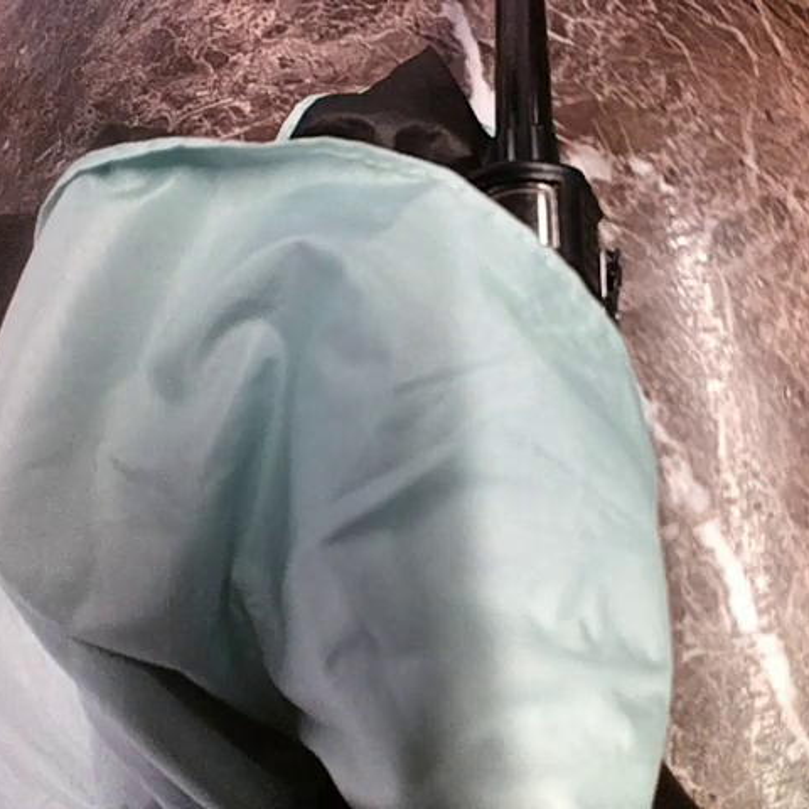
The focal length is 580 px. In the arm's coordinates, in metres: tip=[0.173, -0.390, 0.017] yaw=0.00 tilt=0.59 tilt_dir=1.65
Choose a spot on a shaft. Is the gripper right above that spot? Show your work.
Shaft: pixel (521, 85)
Spot straight below the gripper: (506, 694)
Gap right in the picture ≈ 0.006 m
Gap up in the picture ≈ 0.096 m
Picture right, in the arm's axes = (cos(yaw), sin(yaw)) = (cos(0.00), sin(0.00)) = (1.000, 0.000)
Picture up, in the arm's axes = (-sin(yaw), cos(yaw)) = (0.000, 1.000)
Move = gap right × picture right + gap up × picture up = 0.006 × (1.000, 0.000) + 0.096 × (0.000, 1.000) = (0.006, 0.096) m
New position = tip + move = (0.173, -0.390) + (0.006, 0.096) = (0.179, -0.294) m
Distance to move = √(0.006² + 0.096²) = 0.096 m
Lined up (within 0.02 m)? 0.096 ≥ 0.02, so no
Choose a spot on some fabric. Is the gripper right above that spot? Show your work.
Fabric: pixel (336, 455)
Spot straight below the gripper: (506, 694)
Gap right in the picture ≈ -0.012 m
Gap up in the picture ≈ 0.041 m
Picture right, in the arm's axes = (cos(yaw), sin(yaw)) = (cos(0.00), sin(0.00)) = (1.000, 0.000)
Picture up, in the arm's axes = (-sin(yaw), cos(yaw)) = (0.000, 1.000)
Move = gap right × picture right + gap up × picture up = -0.012 × (1.000, 0.000) + 0.041 × (0.000, 1.000) = (-0.012, 0.041) m
New position = tip + move = (0.173, -0.390) + (-0.012, 0.041) = (0.161, -0.349) m
Distance to move = √((-0.012)² + 0.041²) = 0.043 m
Lined up (within 0.02 m)? 0.043 ≥ 0.02, so no
